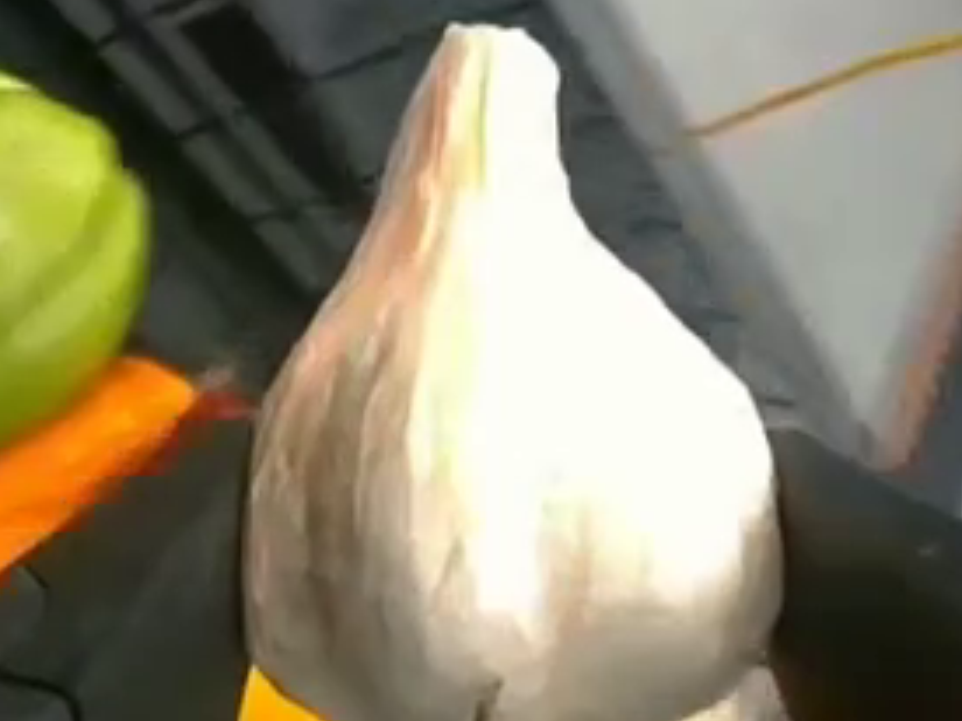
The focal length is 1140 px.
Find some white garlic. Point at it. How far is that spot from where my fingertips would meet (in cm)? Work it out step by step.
Where the fingertips would meet: at (521, 465), depth ≈ 10.9 cm
White garlic: at (515, 547), depth ≈ 8.8 cm
Ahead = object depth - fingertip depth = 8.8 - 10.9 = -2.1 cm
Right of the fingertips ≈ -0.2 cm
Down from the fingertips ≈ 0.3 cm
Total distance = √(ahead² + right² + down²) = √((-2.1)² + (-0.2)² + 0.3²) = 2.1 cm
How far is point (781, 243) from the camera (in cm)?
215.9
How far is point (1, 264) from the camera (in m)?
0.199
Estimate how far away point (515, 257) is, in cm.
9.7
